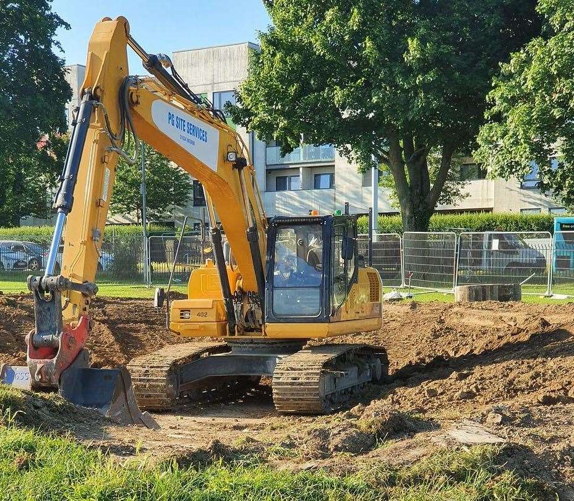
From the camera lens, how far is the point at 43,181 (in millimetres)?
44281

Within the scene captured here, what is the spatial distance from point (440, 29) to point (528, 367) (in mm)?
13305

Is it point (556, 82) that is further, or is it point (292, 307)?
point (556, 82)

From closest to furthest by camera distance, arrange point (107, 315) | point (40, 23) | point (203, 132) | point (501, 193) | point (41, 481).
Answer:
1. point (41, 481)
2. point (203, 132)
3. point (107, 315)
4. point (40, 23)
5. point (501, 193)

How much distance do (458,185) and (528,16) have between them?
17372 mm

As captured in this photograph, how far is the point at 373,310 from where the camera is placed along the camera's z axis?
11117 millimetres

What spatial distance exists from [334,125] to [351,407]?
13849 millimetres

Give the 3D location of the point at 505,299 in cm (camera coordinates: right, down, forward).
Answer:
(485, 108, 1698)

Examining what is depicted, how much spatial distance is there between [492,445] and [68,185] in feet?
13.8

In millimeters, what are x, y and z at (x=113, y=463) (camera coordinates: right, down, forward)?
(-1131, 1389, 4980)

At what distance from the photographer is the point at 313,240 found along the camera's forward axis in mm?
9781

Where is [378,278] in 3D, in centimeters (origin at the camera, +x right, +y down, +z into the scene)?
(135, 42, 1128)

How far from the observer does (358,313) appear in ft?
34.4

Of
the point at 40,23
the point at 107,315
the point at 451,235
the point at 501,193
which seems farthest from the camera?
the point at 501,193

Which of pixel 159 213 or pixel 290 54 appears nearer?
pixel 290 54

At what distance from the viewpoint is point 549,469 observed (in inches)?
217

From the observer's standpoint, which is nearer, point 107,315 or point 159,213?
point 107,315

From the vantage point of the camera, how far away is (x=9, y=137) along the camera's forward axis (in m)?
27.4

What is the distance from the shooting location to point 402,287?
21359mm

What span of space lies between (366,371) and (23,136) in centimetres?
2118

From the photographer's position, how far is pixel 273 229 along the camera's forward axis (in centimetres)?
980

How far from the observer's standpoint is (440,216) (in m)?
39.1

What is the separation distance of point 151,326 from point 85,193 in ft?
28.5
